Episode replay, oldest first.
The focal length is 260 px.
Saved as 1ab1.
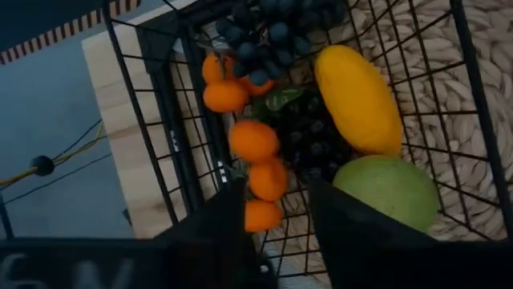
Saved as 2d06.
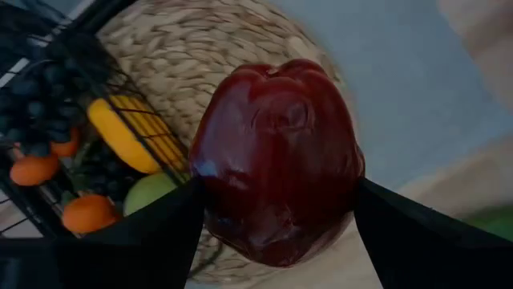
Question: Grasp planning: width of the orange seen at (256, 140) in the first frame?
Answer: 4.4 centimeters.

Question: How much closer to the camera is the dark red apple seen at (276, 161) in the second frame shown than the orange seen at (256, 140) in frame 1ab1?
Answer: 14.4 centimeters.

